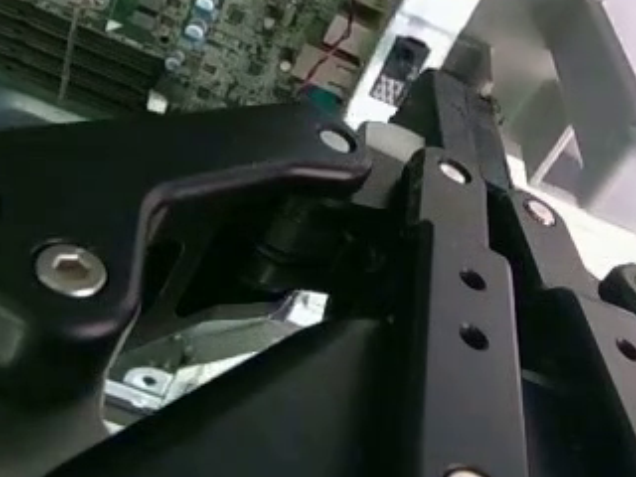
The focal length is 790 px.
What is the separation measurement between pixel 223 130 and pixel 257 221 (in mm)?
13

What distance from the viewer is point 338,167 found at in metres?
0.106

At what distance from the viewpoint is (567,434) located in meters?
0.086

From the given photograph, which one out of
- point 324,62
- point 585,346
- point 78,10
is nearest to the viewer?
point 585,346

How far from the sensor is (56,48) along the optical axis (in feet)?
1.225

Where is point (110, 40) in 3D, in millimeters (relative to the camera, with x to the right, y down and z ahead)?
(-96, -92, 368)

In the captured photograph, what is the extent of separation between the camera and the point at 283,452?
71 millimetres

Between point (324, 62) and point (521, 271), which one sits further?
point (324, 62)

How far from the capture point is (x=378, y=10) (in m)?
0.327

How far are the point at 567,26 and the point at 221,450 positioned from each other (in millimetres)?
317

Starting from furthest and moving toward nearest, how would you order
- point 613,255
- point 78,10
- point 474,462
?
point 613,255 → point 78,10 → point 474,462

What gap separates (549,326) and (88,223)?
5.8 centimetres

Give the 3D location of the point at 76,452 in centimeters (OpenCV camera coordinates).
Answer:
(-2.0, 1.8, 7.1)

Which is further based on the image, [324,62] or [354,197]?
[324,62]

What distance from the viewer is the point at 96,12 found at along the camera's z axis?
0.361 metres

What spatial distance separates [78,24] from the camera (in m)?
0.365

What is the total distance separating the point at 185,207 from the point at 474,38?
0.295m

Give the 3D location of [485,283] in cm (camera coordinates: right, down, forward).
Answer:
(2.0, 0.5, 9.3)

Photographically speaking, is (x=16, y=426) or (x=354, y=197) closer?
(x=16, y=426)

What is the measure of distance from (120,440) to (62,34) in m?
0.337

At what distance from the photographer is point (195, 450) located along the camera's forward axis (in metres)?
0.068

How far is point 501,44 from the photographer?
359 millimetres

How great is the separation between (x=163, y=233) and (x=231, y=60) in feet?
0.950
